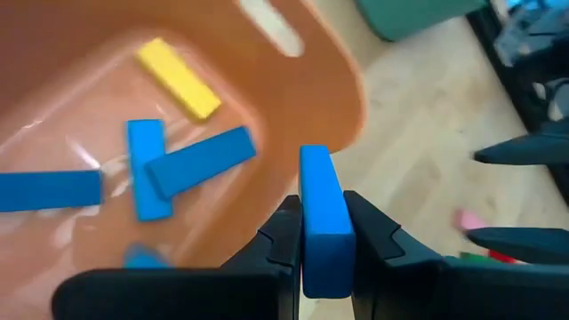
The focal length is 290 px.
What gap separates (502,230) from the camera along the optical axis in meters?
0.158

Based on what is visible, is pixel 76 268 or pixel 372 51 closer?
pixel 76 268

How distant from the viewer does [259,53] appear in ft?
0.727

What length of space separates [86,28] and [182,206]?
0.463ft

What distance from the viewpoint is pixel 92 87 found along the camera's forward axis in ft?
0.700

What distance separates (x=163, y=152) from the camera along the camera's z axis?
0.217m

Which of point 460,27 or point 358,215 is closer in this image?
point 358,215

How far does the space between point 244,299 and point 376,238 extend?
45 millimetres

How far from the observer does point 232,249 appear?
7.45 inches

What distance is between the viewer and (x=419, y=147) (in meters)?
0.396

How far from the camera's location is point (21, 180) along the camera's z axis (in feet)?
0.584

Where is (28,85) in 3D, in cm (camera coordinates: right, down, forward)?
(-16.5, -4.9, 18.2)

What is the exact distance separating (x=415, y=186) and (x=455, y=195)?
90 mm

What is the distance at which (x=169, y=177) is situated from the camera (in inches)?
8.07

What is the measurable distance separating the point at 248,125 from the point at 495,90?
503 mm

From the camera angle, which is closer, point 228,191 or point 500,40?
point 228,191

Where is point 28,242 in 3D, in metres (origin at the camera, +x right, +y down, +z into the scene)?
(-0.167, 0.052, 0.185)

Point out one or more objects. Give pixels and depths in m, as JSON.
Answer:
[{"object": "blue flat bar", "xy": [319, 190], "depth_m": 0.100}]
